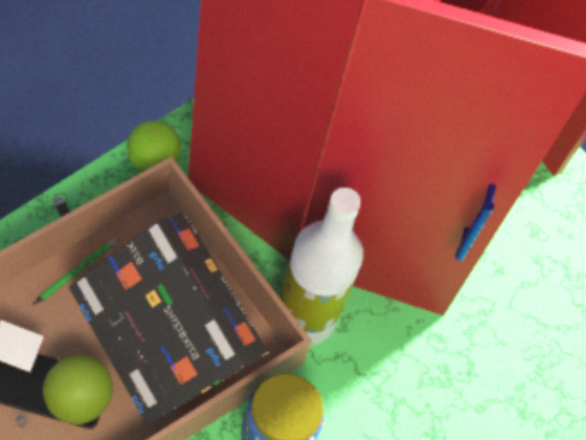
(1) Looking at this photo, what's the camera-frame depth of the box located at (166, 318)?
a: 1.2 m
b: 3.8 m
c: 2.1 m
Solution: a
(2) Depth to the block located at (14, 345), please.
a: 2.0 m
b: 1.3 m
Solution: b
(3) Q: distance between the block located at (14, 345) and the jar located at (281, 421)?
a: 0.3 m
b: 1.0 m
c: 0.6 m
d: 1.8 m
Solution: a
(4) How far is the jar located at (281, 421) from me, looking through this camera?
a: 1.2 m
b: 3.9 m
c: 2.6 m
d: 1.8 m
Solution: a
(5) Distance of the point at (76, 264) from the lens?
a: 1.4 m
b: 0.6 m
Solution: a
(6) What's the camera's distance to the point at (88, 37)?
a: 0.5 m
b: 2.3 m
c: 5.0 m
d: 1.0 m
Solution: b
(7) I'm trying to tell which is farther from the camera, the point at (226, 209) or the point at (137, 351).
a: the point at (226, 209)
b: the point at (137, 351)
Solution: a
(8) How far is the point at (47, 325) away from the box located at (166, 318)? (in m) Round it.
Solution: 0.2 m
